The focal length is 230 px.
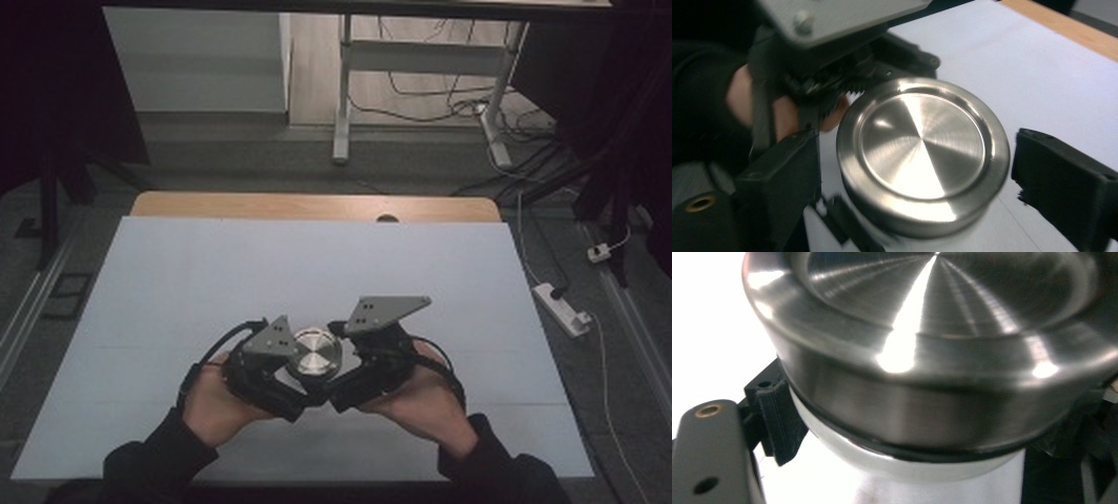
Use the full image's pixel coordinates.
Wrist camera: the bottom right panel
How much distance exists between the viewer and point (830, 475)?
0.177m

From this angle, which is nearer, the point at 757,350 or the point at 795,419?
the point at 795,419

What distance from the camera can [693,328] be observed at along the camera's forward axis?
0.246 meters

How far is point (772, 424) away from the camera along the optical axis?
0.076 metres

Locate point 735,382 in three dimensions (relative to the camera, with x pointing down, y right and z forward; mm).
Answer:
(5, -150, 214)

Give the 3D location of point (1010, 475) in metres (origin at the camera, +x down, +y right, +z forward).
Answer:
(0.079, 0.094, 0.184)

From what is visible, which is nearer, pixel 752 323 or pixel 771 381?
pixel 771 381

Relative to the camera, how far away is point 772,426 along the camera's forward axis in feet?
0.250

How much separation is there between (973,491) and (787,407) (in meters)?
0.155

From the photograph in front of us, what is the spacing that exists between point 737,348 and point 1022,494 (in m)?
0.297

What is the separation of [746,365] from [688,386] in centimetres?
5.2

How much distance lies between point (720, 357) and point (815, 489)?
16.6cm

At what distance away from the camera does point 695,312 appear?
0.258 metres

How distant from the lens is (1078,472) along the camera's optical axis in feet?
0.617

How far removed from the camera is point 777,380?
7.6cm

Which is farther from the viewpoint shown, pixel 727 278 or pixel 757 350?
pixel 727 278

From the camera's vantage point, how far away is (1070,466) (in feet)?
0.624
